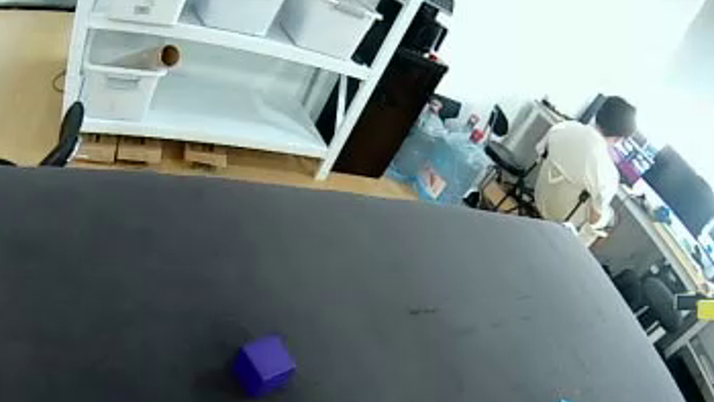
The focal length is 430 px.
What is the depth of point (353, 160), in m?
2.063
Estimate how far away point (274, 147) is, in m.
1.771
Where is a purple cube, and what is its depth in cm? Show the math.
Position in the image: (262, 364)
Endpoints: (236, 378), (287, 353)
Span in pixels = sqrt((287 - 236)^2 + (378 - 353)^2) = 57 px
Actual span: about 4.1 cm
Distance from the camera = focal length * actual span / span in pixels = 430 * 4.1 / 57 = 30.9 cm
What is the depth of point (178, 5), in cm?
112.8
